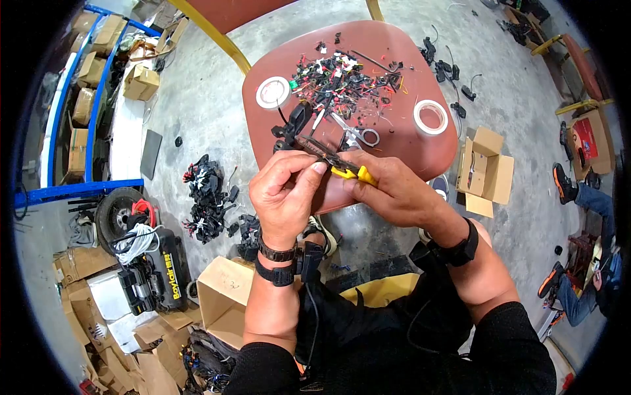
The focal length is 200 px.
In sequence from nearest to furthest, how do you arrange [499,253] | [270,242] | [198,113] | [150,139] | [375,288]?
[270,242], [375,288], [499,253], [198,113], [150,139]

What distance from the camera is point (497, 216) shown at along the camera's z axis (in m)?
0.656

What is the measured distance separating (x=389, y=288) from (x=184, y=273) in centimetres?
120.2

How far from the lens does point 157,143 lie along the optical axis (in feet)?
3.316

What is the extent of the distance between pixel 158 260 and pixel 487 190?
1.613 metres

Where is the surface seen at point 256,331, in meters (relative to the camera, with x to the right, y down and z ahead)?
(-0.111, 0.225, 0.283)

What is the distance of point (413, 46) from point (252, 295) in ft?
1.818

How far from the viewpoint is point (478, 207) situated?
554 millimetres

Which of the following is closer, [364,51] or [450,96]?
[364,51]

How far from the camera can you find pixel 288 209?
22.3 cm

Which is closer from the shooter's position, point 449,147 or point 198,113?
point 449,147

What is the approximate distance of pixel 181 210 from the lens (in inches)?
40.08

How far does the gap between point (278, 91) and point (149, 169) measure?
4.493ft

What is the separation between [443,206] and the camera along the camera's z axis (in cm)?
21.7

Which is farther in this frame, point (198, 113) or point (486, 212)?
point (198, 113)

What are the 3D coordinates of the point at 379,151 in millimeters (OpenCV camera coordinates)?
(97, -82, 317)

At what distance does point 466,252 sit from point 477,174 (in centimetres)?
68.1

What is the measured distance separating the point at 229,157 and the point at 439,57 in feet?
3.685

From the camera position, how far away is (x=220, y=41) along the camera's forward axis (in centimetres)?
31.7

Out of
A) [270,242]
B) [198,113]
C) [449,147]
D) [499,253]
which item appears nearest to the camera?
[270,242]

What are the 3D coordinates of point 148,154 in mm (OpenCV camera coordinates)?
(-1276, -340, 1054)

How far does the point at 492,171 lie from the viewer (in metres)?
0.593

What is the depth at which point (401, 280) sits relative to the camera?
51.9cm
